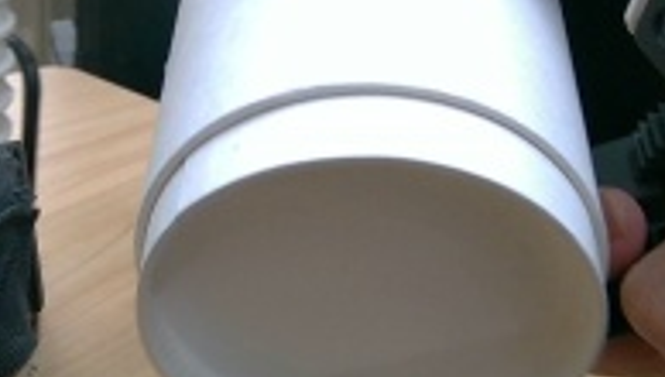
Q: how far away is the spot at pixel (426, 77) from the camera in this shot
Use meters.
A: Roughly 0.076 m from the viewpoint.
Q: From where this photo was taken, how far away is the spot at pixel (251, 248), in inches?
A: 3.1 in from the camera.
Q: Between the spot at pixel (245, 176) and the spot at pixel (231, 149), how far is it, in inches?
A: Approximately 0.2 in.
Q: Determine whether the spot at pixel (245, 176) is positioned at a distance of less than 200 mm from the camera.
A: yes
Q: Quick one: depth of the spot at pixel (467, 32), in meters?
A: I'd estimate 0.083 m.
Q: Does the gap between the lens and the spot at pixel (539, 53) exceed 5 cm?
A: yes
